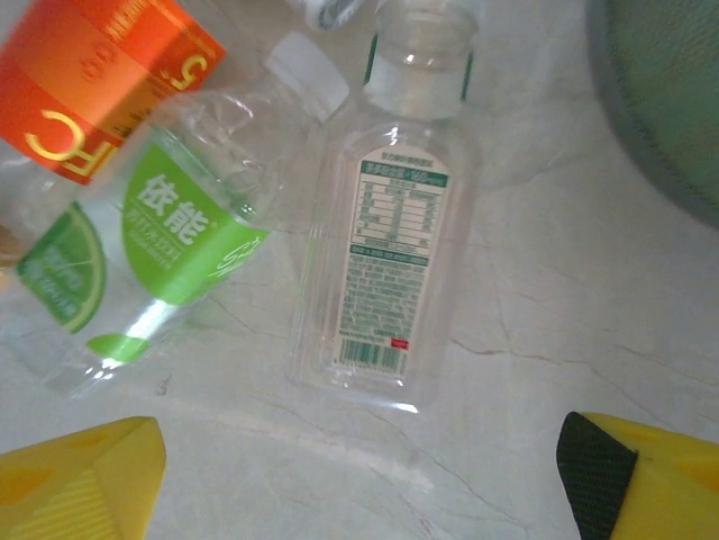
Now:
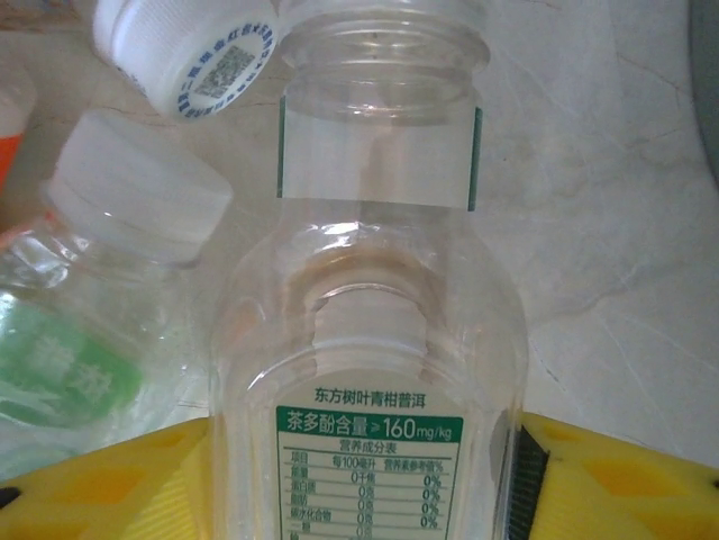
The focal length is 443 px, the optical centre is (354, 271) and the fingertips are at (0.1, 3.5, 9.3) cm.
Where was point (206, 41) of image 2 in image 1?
out of view
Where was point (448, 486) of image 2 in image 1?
[438, 210]
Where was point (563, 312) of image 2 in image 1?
[512, 181]
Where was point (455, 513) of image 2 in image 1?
[439, 225]
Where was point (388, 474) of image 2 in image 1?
[410, 199]
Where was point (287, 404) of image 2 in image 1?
[367, 159]
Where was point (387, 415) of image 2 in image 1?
[413, 169]
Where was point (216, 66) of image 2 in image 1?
[337, 4]
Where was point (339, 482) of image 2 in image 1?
[386, 201]
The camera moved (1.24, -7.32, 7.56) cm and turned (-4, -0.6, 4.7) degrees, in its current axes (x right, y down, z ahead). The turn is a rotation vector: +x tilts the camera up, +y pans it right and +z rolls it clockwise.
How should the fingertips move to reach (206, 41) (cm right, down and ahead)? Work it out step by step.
In image 1: out of view, so can't triangulate
Depth by eye: about 7.4 cm
Right of the camera = (x - centre x) * depth / focal length = (206 - 354) * 7.4 / 443 = -2.5 cm
Down from the camera = (y - centre y) * depth / focal length = (41 - 271) * 7.4 / 443 = -3.8 cm
Offset = (right, down, depth) - fingertips = (-2.5, -3.8, 7.4) - (0.1, 3.5, 9.3) = (-2.6, -7.3, -1.9) cm
Would closing now pinch that exact spot? no
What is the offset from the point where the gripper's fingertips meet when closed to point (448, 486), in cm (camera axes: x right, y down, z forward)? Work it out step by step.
In image 1: (438, 210)
Lens distortion: small
With the camera's turn undone = (438, 210) rotated by (4, 0.6, -4.7) degrees = (437, 171)
Disparity in y = 171 - 486 = -315 px
Pixels from centre = 171 - 271 = -100 px
Depth = (focal length * move down - pixels from centre * move ahead) / disparity = (443 * (-7.32) - (-100) * 7.56) / (-315) = (-3242.76 - (-756)) / (-315) = -2486.76 / (-315) = 7.9 cm
Right of the camera = (x - centre x) * depth / focal length = (448 - 354) * 7.9 / 443 = 1.7 cm
Down from the camera = (y - centre y) * depth / focal length = (486 - 271) * 7.9 / 443 = 3.8 cm
Offset = (right, down, depth) - fingertips = (1.7, 3.8, 7.9) - (0.1, 3.5, 9.3) = (1.6, 0.3, -1.4) cm
Would closing now pinch that exact spot? yes
